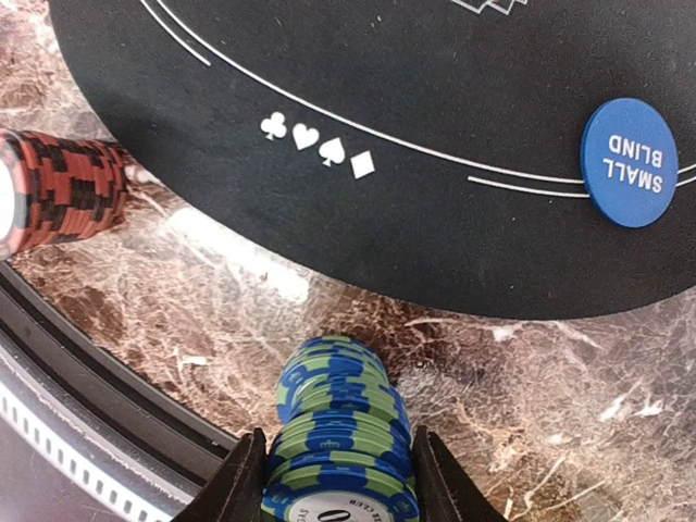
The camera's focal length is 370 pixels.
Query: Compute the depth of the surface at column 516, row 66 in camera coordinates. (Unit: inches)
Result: I'd say 4.2 in.
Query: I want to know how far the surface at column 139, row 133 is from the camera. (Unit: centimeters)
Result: Depth: 12.3 cm.
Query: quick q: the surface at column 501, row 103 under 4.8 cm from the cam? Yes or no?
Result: No.
